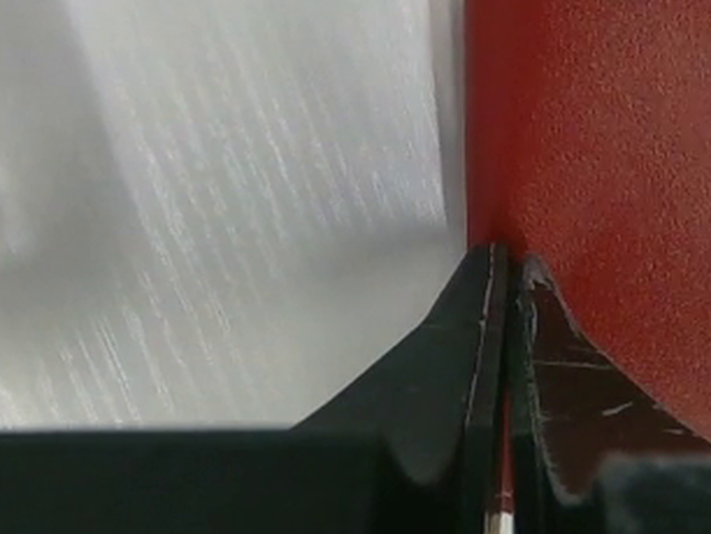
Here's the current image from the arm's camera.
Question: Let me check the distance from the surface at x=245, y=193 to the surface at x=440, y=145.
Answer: 1.3 inches

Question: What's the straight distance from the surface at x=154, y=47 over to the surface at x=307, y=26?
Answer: 0.9 inches

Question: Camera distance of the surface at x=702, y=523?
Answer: 1.2 inches

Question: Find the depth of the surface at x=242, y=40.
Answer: 5.7 inches

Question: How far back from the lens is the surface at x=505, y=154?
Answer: 5.7 inches

